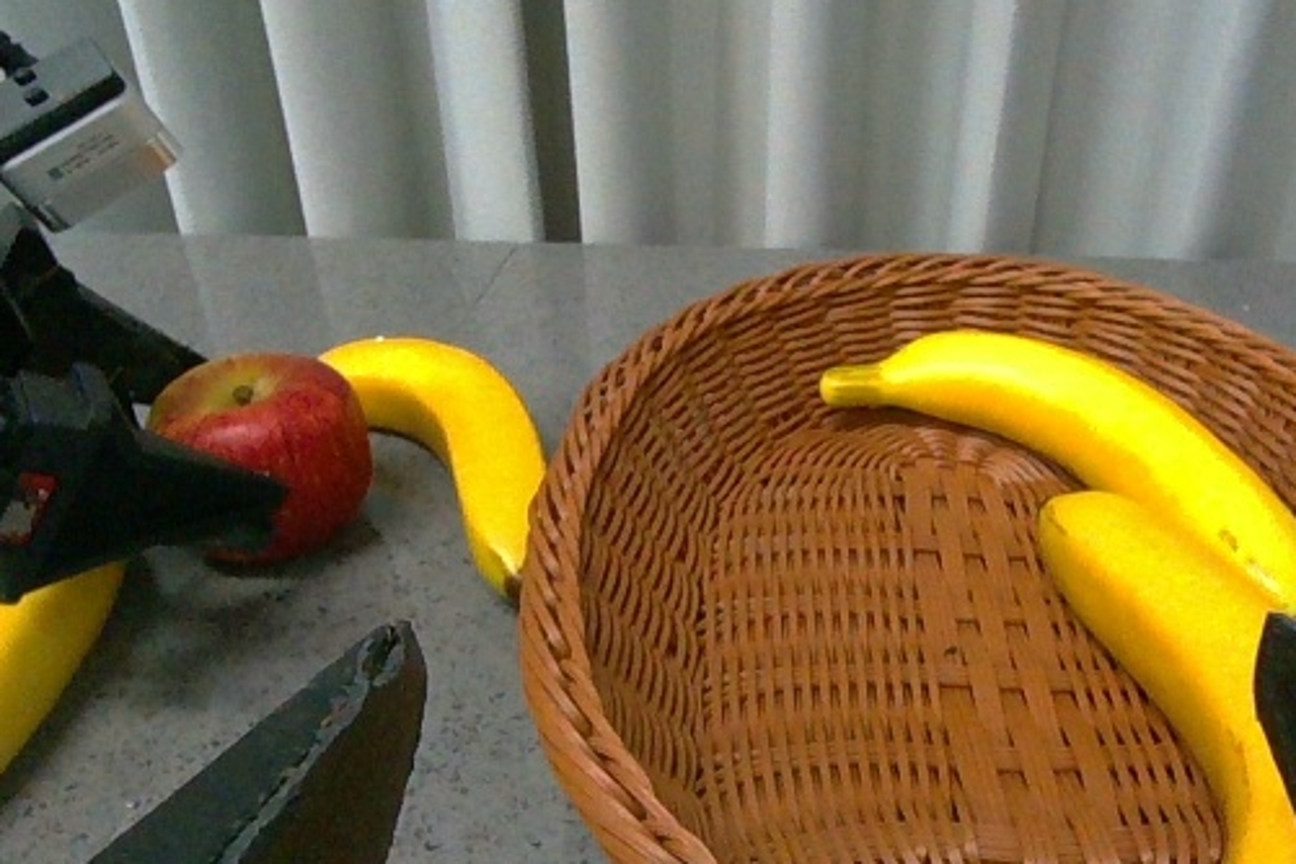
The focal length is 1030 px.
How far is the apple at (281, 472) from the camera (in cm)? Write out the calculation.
Physical span ≈ 7.1 cm
Opposite edges: (226, 357), (317, 546)
Span in pixels = sqrt((317 - 226)^2 + (546 - 357)^2) = 210 px
Depth = focal length * physical span / span in pixels = 1030 * 7.1 / 210 = 34.8 cm
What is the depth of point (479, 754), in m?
0.286
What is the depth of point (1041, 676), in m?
0.297
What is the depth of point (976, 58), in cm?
58.7
